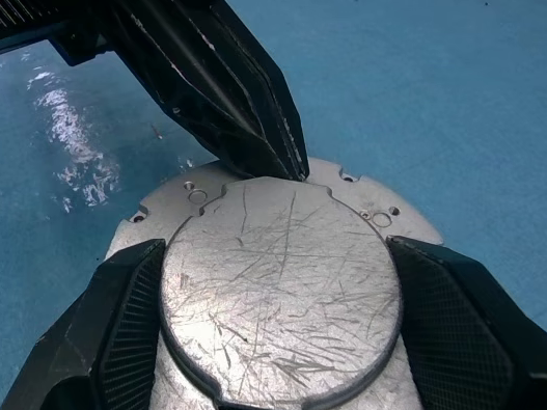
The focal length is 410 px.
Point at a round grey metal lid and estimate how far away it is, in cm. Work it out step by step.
Pixel: (281, 291)
Opposite edges: (196, 217), (364, 386)
Size in pixels = √((364 - 196)² + (386 - 217)²) = 238 px
Actual size ≈ 5.3 cm
Depth = focal length × actual size / size in pixels = 410 × 5.3 / 238 = 9.1 cm
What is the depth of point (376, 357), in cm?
8.0
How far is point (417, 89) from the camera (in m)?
0.236
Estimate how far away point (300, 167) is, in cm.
11.4
